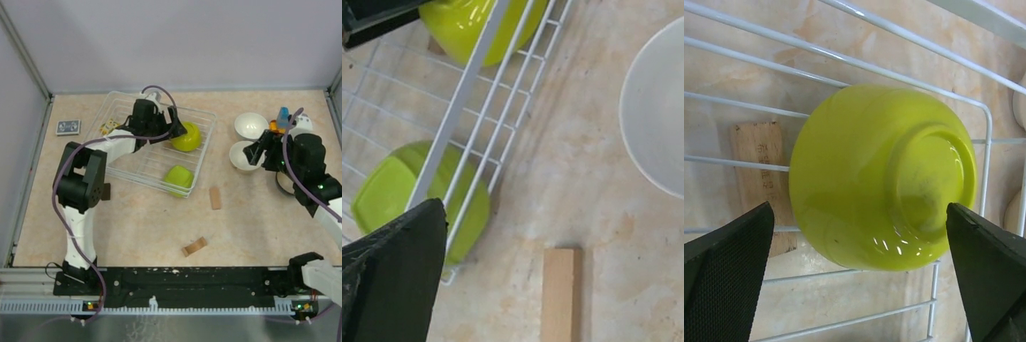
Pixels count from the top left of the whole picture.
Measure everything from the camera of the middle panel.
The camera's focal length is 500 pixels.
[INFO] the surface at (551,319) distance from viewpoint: 36 cm
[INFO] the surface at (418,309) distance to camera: 13 cm
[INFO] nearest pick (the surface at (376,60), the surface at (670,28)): The surface at (670,28)
